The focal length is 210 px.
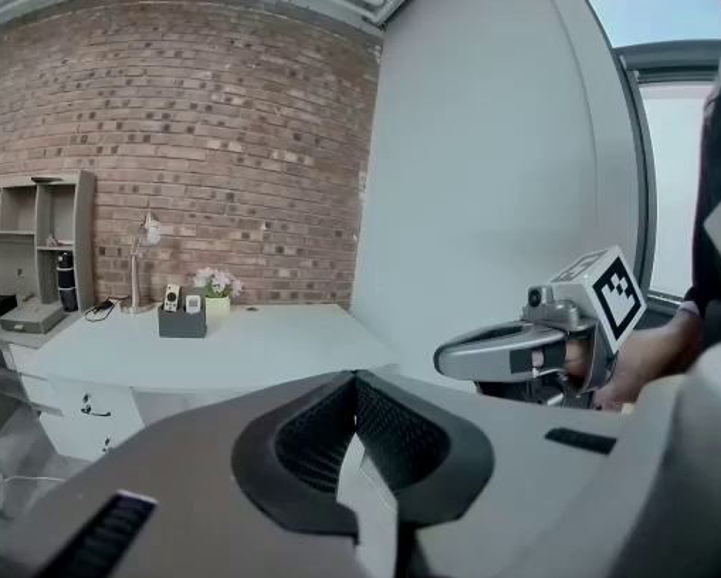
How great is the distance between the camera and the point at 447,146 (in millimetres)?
739

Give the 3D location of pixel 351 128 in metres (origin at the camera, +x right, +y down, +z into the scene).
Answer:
(-0.046, -0.904, 1.017)

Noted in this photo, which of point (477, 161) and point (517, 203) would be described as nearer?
point (517, 203)

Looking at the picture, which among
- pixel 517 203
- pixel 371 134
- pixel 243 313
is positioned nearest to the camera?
pixel 517 203

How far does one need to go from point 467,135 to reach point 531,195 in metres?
0.352

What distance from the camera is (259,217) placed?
93.3 centimetres

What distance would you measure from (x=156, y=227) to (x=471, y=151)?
122.9 cm

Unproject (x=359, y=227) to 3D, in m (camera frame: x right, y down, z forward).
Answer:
(-0.003, -0.355, 1.209)

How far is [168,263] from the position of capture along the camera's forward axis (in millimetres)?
777

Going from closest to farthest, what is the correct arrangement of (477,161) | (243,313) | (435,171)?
(477,161)
(435,171)
(243,313)

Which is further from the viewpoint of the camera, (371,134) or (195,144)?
(371,134)

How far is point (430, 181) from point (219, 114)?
103.2 centimetres

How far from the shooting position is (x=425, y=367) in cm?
88.3

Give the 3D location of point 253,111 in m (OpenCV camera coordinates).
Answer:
(-0.515, -0.849, 0.762)

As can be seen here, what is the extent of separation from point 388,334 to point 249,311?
68.0cm

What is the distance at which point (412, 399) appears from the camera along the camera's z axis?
7.4 cm

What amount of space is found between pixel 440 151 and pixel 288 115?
2.515ft

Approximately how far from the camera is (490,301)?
670 mm

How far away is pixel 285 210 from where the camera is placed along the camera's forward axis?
98.6cm

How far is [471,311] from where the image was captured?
72.4cm

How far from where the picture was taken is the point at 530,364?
14.1 centimetres

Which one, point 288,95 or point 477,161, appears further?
point 288,95

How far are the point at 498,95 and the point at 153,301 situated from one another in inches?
67.32
